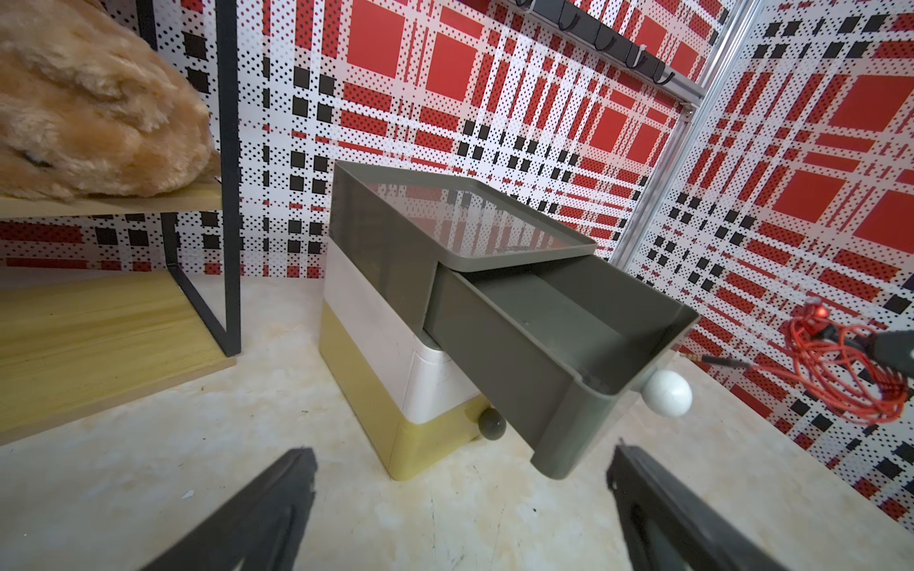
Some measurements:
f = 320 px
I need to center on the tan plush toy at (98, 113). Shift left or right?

Easy: left.

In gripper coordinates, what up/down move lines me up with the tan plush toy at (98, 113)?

The gripper should go 3.4 inches up.

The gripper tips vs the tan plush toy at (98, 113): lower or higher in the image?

In the image, the gripper tips appear lower than the tan plush toy at (98, 113).

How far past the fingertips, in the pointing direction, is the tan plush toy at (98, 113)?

Around 5.2 inches to go.

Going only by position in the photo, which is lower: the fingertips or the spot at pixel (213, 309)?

In the photo, the fingertips appear lower than the spot at pixel (213, 309).

